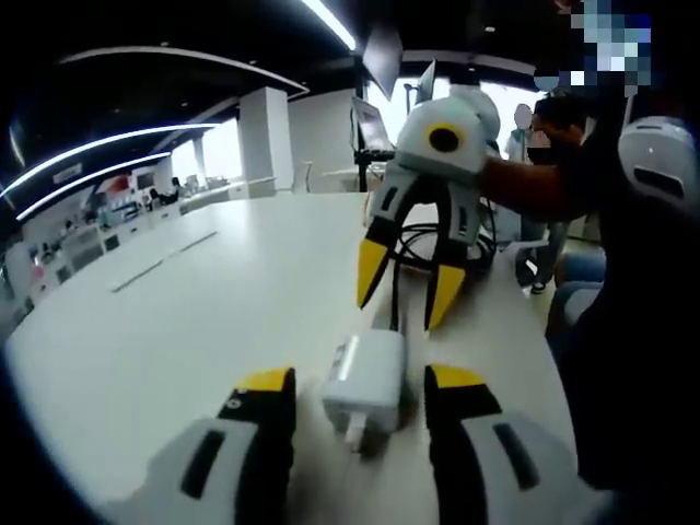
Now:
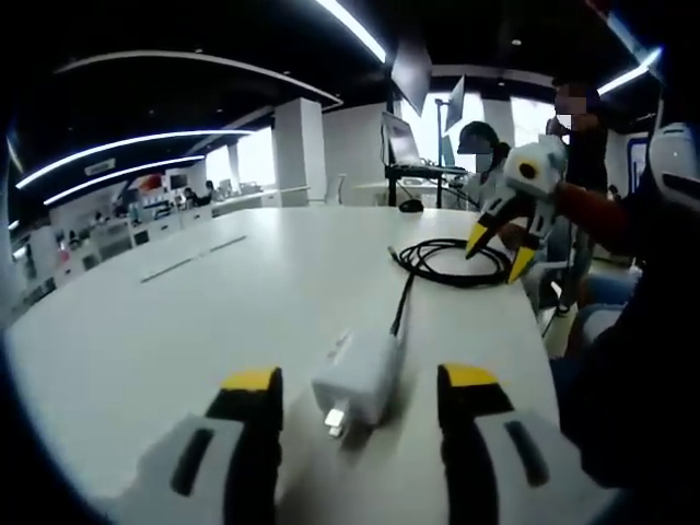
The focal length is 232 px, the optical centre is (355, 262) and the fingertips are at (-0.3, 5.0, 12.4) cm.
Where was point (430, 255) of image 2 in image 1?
[412, 240]
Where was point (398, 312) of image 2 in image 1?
[393, 305]
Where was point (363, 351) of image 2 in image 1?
[370, 360]
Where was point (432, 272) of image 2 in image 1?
[418, 259]
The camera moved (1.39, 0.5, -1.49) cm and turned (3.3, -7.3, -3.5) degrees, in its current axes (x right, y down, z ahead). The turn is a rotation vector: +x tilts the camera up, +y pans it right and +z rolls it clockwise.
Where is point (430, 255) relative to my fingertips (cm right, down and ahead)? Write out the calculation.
Same point in image 1: (412, 240)
Lens distortion: too large to triangulate
Estimated depth ≈ 34.0 cm
Right of the camera ≈ 11.5 cm
Down from the camera ≈ -1.1 cm
From the fingertips = (right, down, depth) - fingertips = (11.5, -1.1, 34.0) - (-0.3, 5.0, 12.4) = (11.8, -6.1, 21.6) cm
Between the fingers? no
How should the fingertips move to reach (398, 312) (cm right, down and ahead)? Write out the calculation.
Same point in image 1: (393, 305)
Lens distortion: small
Corrected for the turn = (393, 305) rotated by (-3.3, 7.3, 3.5) degrees = (422, 324)
Parallax in x = 422 - 398 = 24 px
Pixels from centre = 422 - 355 = 67 px
Depth = (focal length × move right - pixels from centre × move ahead) / parallax = (232 × 1.39 - 67 × (-1.49)) / 24 = (322.48 - (-99.83)) / 24 = 422.31 / 24 = 17.6 cm
Right of the camera ≈ 3.4 cm
Down from the camera ≈ 3.9 cm
From the fingertips = (right, down, depth) - fingertips = (3.4, 3.9, 17.6) - (-0.3, 5.0, 12.4) = (3.7, -1.1, 5.2) cm
Between the fingers? no
